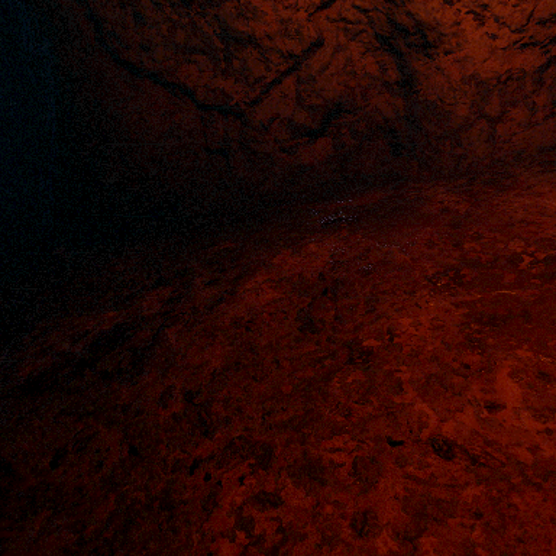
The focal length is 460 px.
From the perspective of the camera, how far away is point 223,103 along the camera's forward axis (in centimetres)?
406

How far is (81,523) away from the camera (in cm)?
162

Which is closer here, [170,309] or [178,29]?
[170,309]

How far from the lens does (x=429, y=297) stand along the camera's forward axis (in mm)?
2270

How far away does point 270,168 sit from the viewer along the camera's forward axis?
4.04 metres

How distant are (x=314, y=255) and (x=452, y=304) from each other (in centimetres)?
94

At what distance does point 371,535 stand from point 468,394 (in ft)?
2.13

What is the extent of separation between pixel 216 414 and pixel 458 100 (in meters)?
3.08

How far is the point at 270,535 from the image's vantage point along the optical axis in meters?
1.47

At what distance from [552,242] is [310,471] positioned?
1711 mm

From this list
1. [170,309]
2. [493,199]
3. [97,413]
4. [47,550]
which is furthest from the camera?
[493,199]

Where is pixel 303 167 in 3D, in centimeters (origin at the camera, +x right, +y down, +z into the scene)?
(22, -100, 404)

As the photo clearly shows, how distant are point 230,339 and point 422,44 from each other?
2.91 m

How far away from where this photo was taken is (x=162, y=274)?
3.18 meters

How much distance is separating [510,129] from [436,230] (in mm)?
1429

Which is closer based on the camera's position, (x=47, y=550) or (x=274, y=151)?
(x=47, y=550)

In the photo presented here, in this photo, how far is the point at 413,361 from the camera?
1983mm

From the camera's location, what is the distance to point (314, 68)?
390 centimetres

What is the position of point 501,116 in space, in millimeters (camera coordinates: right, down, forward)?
(1712, -1254, 3543)

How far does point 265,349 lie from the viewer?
221 cm

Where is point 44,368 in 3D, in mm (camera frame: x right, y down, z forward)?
(-1178, 443, 2339)

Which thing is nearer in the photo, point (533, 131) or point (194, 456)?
point (194, 456)

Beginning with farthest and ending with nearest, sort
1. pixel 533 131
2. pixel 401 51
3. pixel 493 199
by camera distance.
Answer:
pixel 401 51, pixel 533 131, pixel 493 199
